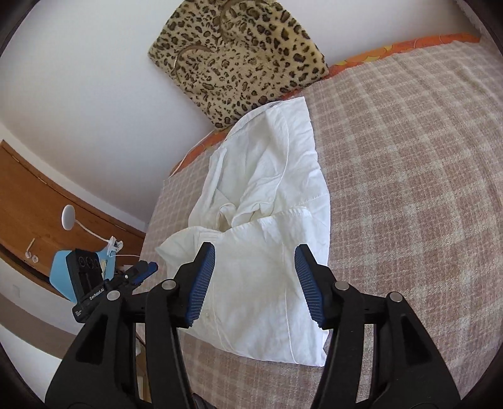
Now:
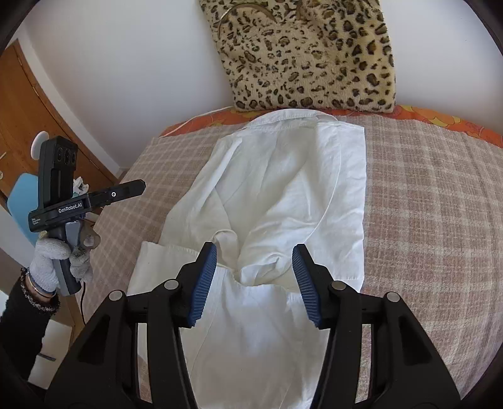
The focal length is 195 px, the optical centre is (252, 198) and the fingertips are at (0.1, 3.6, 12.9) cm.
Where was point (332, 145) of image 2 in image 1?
[279, 120]
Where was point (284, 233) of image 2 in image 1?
[260, 188]
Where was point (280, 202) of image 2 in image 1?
[255, 172]
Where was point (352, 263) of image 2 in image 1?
[313, 187]
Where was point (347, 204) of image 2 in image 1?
[300, 151]
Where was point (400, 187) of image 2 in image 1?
[342, 122]
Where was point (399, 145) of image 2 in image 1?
[336, 94]
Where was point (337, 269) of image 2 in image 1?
[304, 195]
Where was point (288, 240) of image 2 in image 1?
[266, 193]
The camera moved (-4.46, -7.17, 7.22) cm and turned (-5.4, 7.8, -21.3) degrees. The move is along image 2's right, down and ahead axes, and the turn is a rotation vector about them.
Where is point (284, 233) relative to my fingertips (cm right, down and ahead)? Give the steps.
Match in image 1: (260, 188)
Lens distortion: small
Corrected for the turn = (260, 188) rotated by (5.4, -7.8, 21.3) degrees = (240, 169)
Parallax in y = 169 - 233 = -64 px
Pixels from centre = 169 - 198 = -29 px
Depth = (focal length × move down - pixels from centre × move ahead) / parallax = (195 × (-7.17) - (-29) × 7.22) / (-64) = (-1398.15 - (-209.38)) / (-64) = -1188.77 / (-64) = 18.6 cm
Right of the camera ≈ 3.2 cm
Down from the camera ≈ 3.4 cm
Offset = (right, down, depth) - fingertips = (3.2, 3.4, 18.6) - (0.1, 3.6, 12.9) = (3.1, -0.2, 5.7) cm
Between the fingers? no
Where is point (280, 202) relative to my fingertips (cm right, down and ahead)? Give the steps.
Match in image 1: (255, 172)
Lens distortion: small
Corrected for the turn = (255, 172) rotated by (5.4, -7.8, 21.3) degrees = (242, 151)
Parallax in y = 151 - 202 = -51 px
Pixels from centre = 151 - 198 = -47 px
Depth = (focal length × move down - pixels from centre × move ahead) / parallax = (195 × (-7.17) - (-47) × 7.22) / (-51) = (-1398.15 - (-339.34)) / (-51) = -1058.81 / (-51) = 20.8 cm
Right of the camera = (x - centre x) × depth / focal length = (280 - 252) × 20.8 / 195 = 3.0 cm
Down from the camera = (y - centre y) × depth / focal length = (202 - 198) × 20.8 / 195 = 0.4 cm
Offset = (right, down, depth) - fingertips = (3.0, 0.4, 20.8) - (0.1, 3.6, 12.9) = (2.9, -3.2, 7.9) cm
Between the fingers? no
